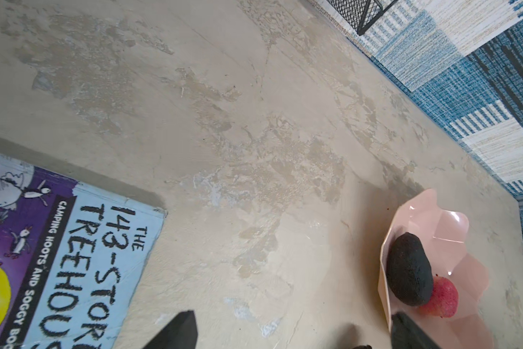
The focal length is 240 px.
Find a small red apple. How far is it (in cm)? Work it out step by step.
Position in the image: (442, 305)
Opposite edges: (433, 315), (451, 282)
Span in the image = sqrt((451 - 433)**2 + (315 - 282)**2) = 38 px
Physical span ~ 5.2 cm
Depth = focal length * physical span / span in the image = 240 * 5.2 / 38 = 32.8 cm
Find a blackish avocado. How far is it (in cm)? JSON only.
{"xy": [409, 269], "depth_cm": 32.7}
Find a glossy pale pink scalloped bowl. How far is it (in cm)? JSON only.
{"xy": [461, 334], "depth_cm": 37.0}
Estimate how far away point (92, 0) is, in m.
0.240
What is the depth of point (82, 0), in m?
0.235
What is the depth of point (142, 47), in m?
0.255
